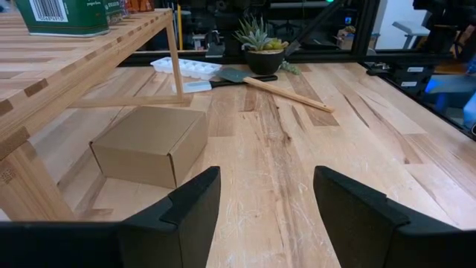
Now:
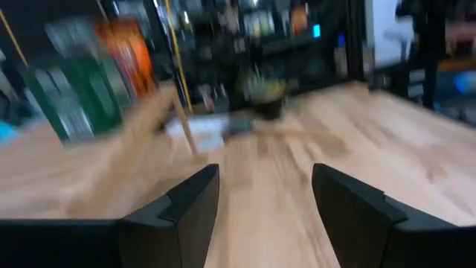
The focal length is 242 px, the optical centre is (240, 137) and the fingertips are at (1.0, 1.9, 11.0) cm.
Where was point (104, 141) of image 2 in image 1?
[82, 37]
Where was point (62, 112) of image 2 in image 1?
out of view
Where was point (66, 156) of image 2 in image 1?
[29, 41]
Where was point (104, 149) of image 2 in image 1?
[80, 46]
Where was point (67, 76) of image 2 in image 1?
out of view
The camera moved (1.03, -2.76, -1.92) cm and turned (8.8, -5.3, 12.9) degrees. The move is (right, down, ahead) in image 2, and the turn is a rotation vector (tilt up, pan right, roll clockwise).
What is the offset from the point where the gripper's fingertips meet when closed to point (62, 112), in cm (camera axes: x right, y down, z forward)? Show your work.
Same point in image 1: out of view, so can't triangulate
Depth ~ 23.3 cm
Right of the camera ~ -17.4 cm
Down from the camera ~ -2.4 cm
From the fingertips = (right, down, depth) - fingertips = (-17.4, -2.4, 23.3) - (1.0, 1.9, 11.0) = (-18.4, -4.3, 12.3) cm
Between the fingers? no
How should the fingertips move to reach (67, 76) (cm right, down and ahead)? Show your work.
Same point in image 1: out of view, so can't triangulate
Depth ~ 22.3 cm
Right of the camera ~ -16.2 cm
Down from the camera ~ -5.7 cm
From the fingertips = (right, down, depth) - fingertips = (-16.2, -5.7, 22.3) - (1.0, 1.9, 11.0) = (-17.2, -7.6, 11.3) cm
Between the fingers? no
